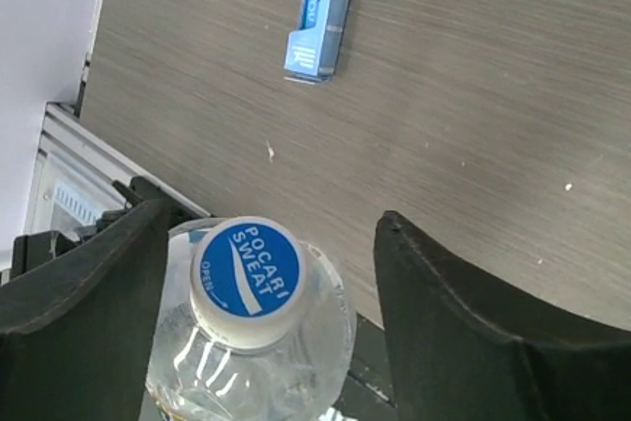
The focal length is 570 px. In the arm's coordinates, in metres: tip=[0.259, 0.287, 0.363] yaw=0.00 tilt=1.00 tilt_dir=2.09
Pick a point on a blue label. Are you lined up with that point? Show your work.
Blue label: at (250, 264)
Where the gripper would land if it went straight down: (268, 220)
Offset right in the picture ≈ 0.002 m
Offset up in the picture ≈ -0.010 m
Picture right, in the arm's axes = (cos(yaw), sin(yaw)) = (cos(0.00), sin(0.00)) = (1.000, 0.000)
Picture up, in the arm's axes = (-sin(yaw), cos(yaw)) = (0.000, 1.000)
Move = offset right · picture right + offset up · picture up = 0.002 · (1.000, 0.000) + (-0.010) · (0.000, 1.000) = (0.002, -0.010) m
Goal = tip + move = (0.259, 0.287) + (0.002, -0.010) = (0.261, 0.277) m
Distance to move = √(0.002² + (-0.010)²) = 0.010 m
Lined up (within 0.02 m)? 0.010 < 0.02, so yes
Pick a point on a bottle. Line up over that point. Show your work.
Bottle: at (253, 347)
Where the gripper would land if it went straight down: (268, 220)
Offset right in the picture ≈ 0.002 m
Offset up in the picture ≈ -0.031 m
Picture right, in the arm's axes = (cos(yaw), sin(yaw)) = (cos(0.00), sin(0.00)) = (1.000, 0.000)
Picture up, in the arm's axes = (-sin(yaw), cos(yaw)) = (0.000, 1.000)
Move = offset right · picture right + offset up · picture up = 0.002 · (1.000, 0.000) + (-0.031) · (0.000, 1.000) = (0.002, -0.031) m
Goal = tip + move = (0.259, 0.287) + (0.002, -0.031) = (0.261, 0.256) m
Distance to move = √(0.002² + (-0.031)²) = 0.031 m
Lined up before moving (within 0.02 m)? 0.031 ≥ 0.02, so no
